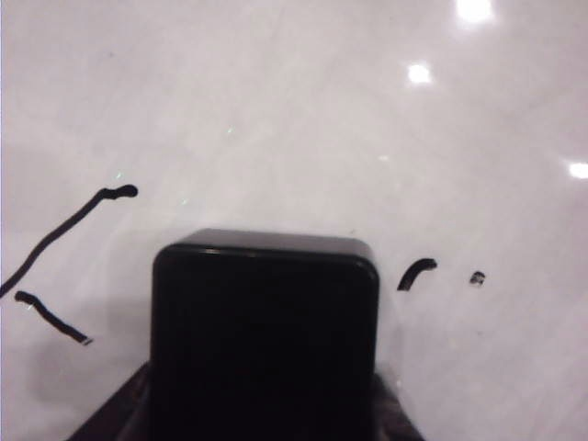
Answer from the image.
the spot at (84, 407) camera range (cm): 13
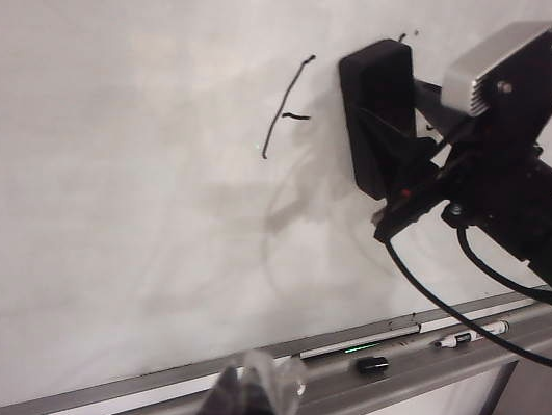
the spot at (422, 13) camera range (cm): 36
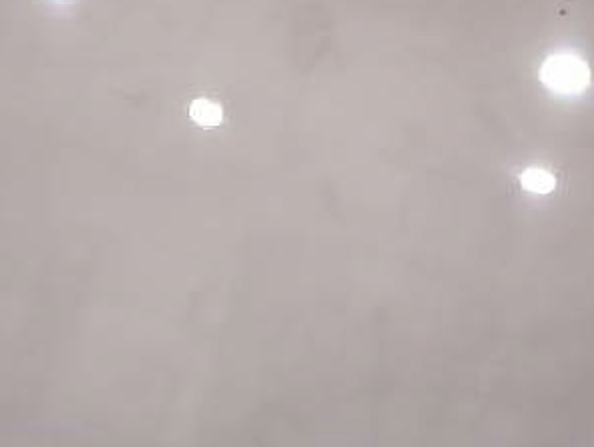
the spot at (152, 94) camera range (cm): 42
